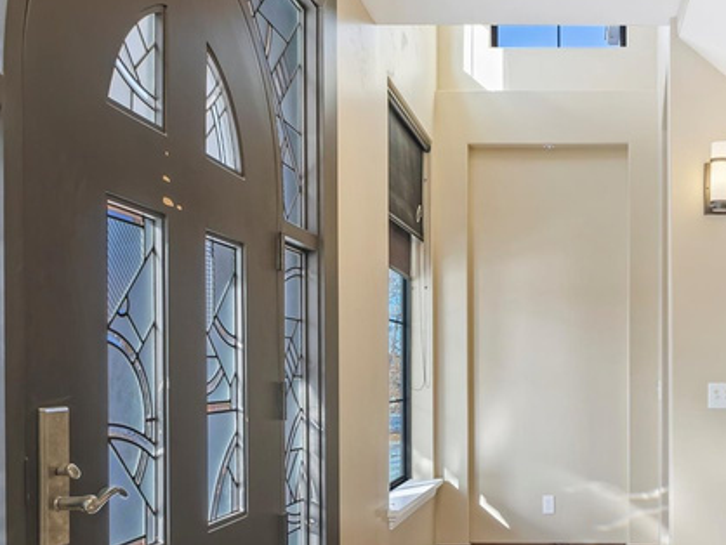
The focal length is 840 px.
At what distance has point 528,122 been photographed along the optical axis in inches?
215

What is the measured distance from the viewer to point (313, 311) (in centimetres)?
309

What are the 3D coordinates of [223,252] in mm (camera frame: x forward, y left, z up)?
(2433, 346, 42)

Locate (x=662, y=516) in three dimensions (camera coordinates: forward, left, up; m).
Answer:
(4.71, -1.79, -1.47)

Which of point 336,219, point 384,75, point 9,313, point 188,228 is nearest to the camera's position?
point 9,313

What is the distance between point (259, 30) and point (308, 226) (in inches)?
25.6

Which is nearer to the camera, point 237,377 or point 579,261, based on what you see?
point 237,377

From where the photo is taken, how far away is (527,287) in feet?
17.9

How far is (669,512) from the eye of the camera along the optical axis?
3601mm

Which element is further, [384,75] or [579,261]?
[579,261]

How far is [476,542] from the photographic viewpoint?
531 cm

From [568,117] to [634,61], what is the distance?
1.98 ft

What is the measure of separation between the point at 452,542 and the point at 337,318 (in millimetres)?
2656

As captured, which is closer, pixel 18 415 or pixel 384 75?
pixel 18 415

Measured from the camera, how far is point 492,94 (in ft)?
18.2

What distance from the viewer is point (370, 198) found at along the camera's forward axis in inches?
151

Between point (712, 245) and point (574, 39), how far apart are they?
2490mm

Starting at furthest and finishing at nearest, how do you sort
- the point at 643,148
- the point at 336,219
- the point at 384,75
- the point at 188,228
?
the point at 643,148, the point at 384,75, the point at 336,219, the point at 188,228

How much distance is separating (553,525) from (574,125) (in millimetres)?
2587

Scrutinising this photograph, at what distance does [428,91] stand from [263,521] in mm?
3473

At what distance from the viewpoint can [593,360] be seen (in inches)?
207

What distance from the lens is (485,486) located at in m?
5.35

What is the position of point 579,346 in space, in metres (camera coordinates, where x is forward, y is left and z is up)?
(5.30, -1.40, -0.47)
